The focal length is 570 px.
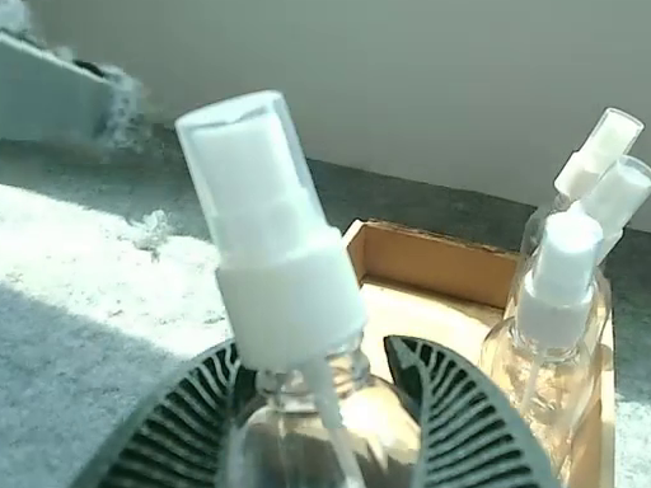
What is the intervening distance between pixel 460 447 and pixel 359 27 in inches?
15.94

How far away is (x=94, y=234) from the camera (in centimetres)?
41.9

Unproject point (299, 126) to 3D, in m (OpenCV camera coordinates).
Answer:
(-0.023, -0.105, 0.511)

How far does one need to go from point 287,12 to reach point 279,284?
41.7 cm

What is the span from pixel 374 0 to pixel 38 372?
33.2 centimetres

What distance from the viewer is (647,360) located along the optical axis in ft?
1.052

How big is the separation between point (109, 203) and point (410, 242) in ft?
0.786

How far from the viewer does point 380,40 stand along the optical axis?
44.0cm

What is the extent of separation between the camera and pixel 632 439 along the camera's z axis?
0.278 meters

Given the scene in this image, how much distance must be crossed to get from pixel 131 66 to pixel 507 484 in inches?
21.95

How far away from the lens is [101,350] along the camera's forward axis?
1.071 ft

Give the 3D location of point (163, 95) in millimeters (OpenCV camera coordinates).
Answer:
(-155, -142, 557)

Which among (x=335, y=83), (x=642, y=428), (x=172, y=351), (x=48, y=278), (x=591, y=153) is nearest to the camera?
(x=591, y=153)

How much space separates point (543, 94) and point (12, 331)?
378 mm

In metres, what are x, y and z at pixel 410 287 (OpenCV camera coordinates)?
(0.055, 0.028, 0.368)

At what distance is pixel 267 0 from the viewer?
0.462m

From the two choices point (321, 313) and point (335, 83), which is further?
point (335, 83)

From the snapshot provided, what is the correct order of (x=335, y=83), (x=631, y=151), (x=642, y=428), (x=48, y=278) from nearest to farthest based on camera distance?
(x=642, y=428), (x=48, y=278), (x=631, y=151), (x=335, y=83)

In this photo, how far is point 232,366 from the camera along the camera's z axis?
0.106m

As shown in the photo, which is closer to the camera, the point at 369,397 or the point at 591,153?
the point at 369,397

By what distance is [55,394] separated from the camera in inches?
11.85

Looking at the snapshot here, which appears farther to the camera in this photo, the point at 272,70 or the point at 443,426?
the point at 272,70

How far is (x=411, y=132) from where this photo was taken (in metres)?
0.469
